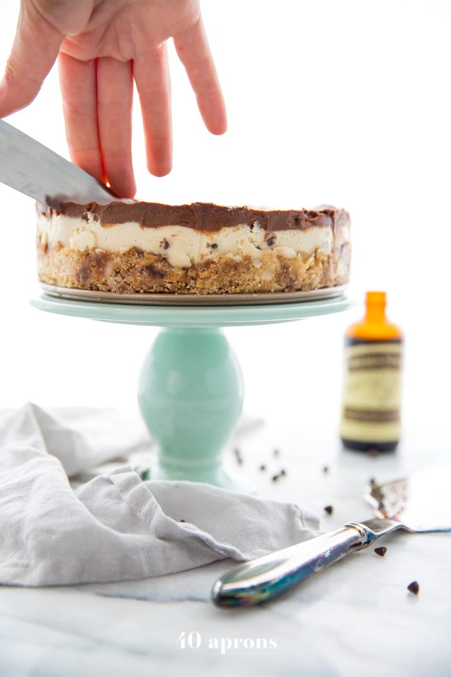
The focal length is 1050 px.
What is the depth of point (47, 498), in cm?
69.0
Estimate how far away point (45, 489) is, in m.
0.70
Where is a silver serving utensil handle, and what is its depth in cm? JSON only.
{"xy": [294, 564], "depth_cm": 63.9}
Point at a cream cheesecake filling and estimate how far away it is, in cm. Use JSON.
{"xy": [183, 240], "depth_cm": 74.3}
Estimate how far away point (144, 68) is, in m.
0.86
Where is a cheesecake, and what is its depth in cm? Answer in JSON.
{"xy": [191, 247], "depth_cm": 74.4}
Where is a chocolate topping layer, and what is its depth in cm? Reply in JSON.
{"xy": [202, 215], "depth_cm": 73.6}
